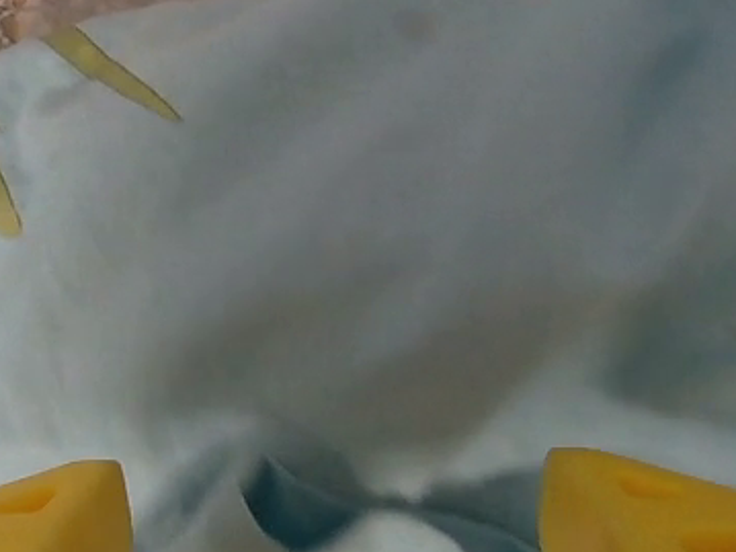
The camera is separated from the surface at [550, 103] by 10.1 cm.
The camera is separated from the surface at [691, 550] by 7.5 cm.
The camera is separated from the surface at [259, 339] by 11.3 cm.
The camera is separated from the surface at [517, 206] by 10.4 cm.
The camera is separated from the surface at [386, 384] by 11.3 cm.
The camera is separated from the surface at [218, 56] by 10.8 cm.
